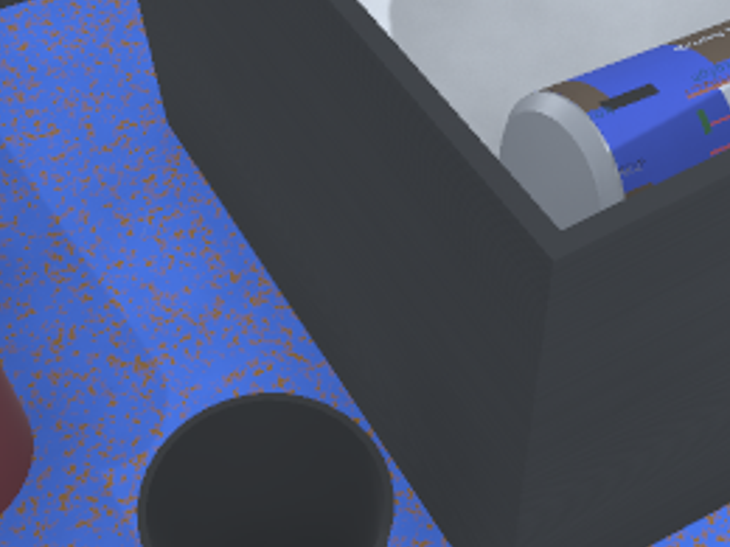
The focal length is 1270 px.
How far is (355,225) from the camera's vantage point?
1.376ft

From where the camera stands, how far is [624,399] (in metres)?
0.373

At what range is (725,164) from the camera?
309mm

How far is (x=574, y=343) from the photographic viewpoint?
330 mm

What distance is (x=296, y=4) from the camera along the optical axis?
37.6cm
